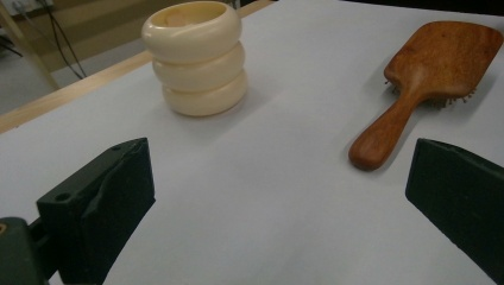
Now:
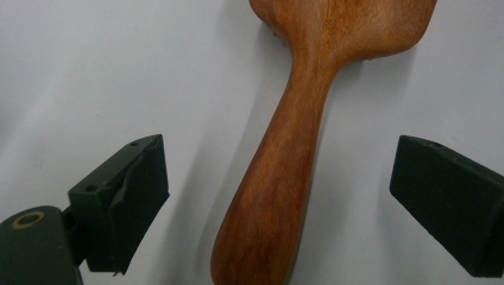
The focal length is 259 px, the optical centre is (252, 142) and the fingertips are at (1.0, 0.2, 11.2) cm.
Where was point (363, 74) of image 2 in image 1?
[440, 114]
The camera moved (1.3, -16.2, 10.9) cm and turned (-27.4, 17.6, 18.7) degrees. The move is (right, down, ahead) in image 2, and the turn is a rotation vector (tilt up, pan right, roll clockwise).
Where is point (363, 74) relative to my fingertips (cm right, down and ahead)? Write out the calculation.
In image 1: (440, 114)
Lens distortion: small
Corrected for the turn = (440, 114) rotated by (27.4, -17.6, -18.7) degrees = (326, -66)
Disparity in y = -66 - 74 = -140 px
Pixels from centre = -66 - 142 = -208 px
Depth = (focal length * move down - pixels from centre * move ahead) / disparity = (259 * (-16.2) - (-208) * 10.9) / (-140) = (-4195.8 - (-2267.2)) / (-140) = -1928.6 / (-140) = 13.8 cm
Right of the camera = (x - centre x) * depth / focal length = (363 - 252) * 13.8 / 259 = 5.9 cm
Down from the camera = (y - centre y) * depth / focal length = (74 - 142) * 13.8 / 259 = -3.6 cm
From the fingertips = (right, down, depth) - fingertips = (5.9, -3.6, 13.8) - (1.0, 0.2, 11.2) = (4.9, -3.8, 2.6) cm
If I closed now, would that point be between the fingertips? no
